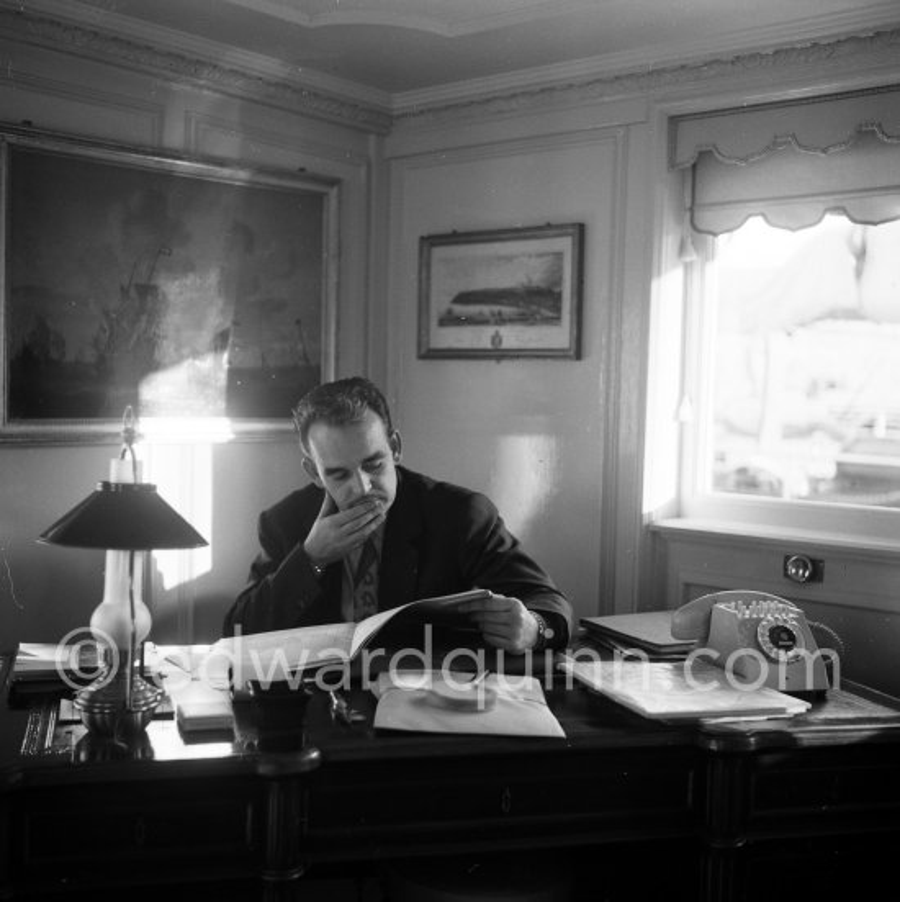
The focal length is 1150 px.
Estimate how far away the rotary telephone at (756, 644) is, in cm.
250.8
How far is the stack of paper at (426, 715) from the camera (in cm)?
214.3
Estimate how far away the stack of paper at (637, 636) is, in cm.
296.1
